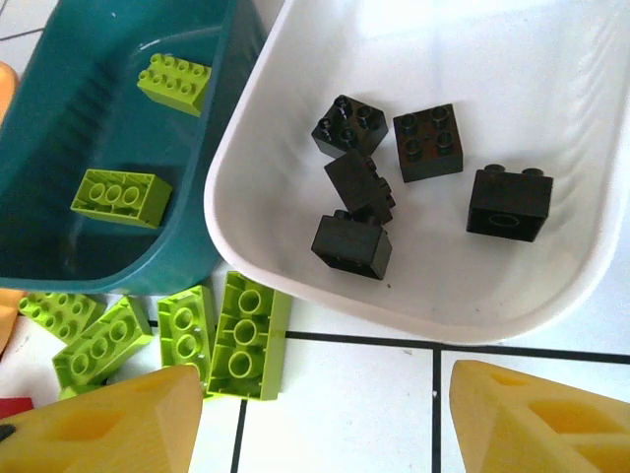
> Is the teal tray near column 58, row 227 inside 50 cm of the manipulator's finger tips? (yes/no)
Yes
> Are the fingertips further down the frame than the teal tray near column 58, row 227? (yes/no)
Yes.
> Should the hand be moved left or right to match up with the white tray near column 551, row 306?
From what I can see, right.
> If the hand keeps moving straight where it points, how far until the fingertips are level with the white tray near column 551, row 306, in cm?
Roughly 3.2 cm ahead of the tips.
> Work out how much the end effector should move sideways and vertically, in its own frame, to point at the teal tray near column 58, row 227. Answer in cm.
It's 18.9 cm left and 4.4 cm down in the gripper's frame.
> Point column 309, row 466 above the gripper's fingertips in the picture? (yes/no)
No.
